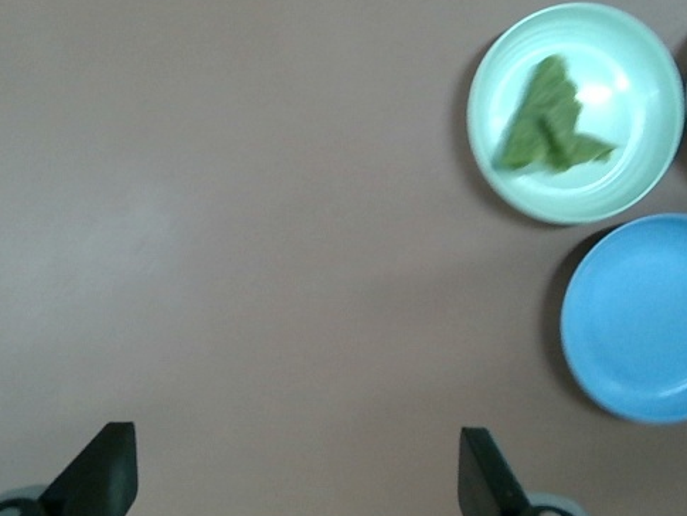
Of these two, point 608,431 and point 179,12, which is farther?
point 608,431

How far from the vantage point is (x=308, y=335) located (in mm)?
530

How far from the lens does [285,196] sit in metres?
0.519

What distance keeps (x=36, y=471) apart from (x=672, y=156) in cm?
67.5

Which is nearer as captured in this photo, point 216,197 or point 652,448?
point 216,197

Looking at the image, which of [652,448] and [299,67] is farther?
[652,448]

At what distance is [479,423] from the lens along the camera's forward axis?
54.4 cm

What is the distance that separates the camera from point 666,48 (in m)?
0.528

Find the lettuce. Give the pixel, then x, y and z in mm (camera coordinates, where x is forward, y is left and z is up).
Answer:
[551,124], at (498, -189, 122)

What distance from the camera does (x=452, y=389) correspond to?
541mm

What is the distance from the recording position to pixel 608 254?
1.723 feet

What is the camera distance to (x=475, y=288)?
0.535m

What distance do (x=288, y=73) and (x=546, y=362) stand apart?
0.374 m

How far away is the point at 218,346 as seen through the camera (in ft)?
1.728

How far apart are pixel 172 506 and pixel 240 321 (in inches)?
7.69

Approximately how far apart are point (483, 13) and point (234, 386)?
42.8 cm

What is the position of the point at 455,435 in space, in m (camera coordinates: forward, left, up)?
(0.544, -0.110, -0.175)

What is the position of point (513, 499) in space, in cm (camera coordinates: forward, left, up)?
(11.7, -3.6, -5.1)
